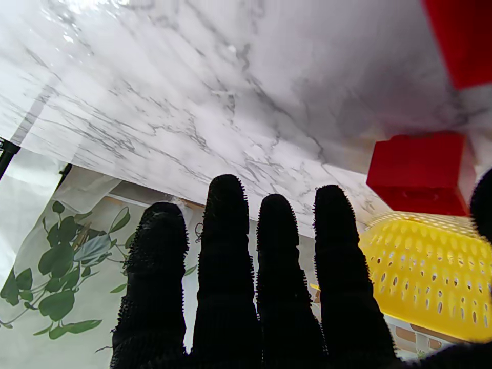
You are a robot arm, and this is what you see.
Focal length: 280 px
Prompt: How wide should I open the fingers to get around the red block, in centimeters?
Response: 3.1cm

